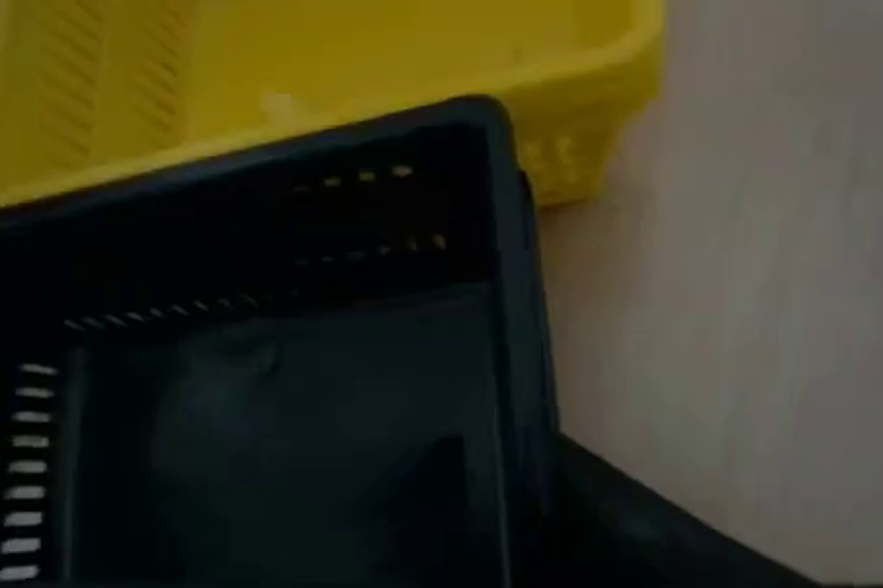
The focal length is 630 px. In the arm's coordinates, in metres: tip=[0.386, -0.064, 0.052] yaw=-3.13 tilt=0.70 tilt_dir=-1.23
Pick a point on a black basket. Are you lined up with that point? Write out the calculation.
Black basket: at (188, 381)
Spot straight below the gripper: (551, 496)
Error right in the image ≈ -0.092 m
Error up in the image ≈ 0.030 m
Image right, in the arm's axes = (cos(yaw), sin(yaw)) = (cos(-3.13), sin(-3.13)) = (-1.000, -0.012)
Image up, in the arm's axes = (-sin(yaw), cos(yaw)) = (0.012, -1.000)
Move = error right × image right + error up × image up = -0.092 × (-1.000, -0.012) + 0.030 × (0.012, -1.000) = (0.092, -0.029) m
Target = tip + move = (0.386, -0.064) + (0.092, -0.029) = (0.478, -0.093) m
Length of the move = √(0.092² + (-0.029)²) = 0.096 m
Lined up (within 0.02 m)? 0.096 ≥ 0.02, so no
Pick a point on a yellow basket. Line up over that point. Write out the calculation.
Yellow basket: at (131, 86)
Spot straight below the gripper: (551, 496)
Error right in the image ≈ -0.122 m
Error up in the image ≈ 0.126 m
Image right, in the arm's axes = (cos(yaw), sin(yaw)) = (cos(-3.13), sin(-3.13)) = (-1.000, -0.012)
Image up, in the arm's axes = (-sin(yaw), cos(yaw)) = (0.012, -1.000)
Move = error right × image right + error up × image up = -0.122 × (-1.000, -0.012) + 0.126 × (0.012, -1.000) = (0.124, -0.125) m
Target = tip + move = (0.386, -0.064) + (0.124, -0.125) = (0.510, -0.189) m
Length of the move = √(0.124² + (-0.125)²) = 0.176 m
Lined up already (within 0.02 m)? 0.176 ≥ 0.02, so no
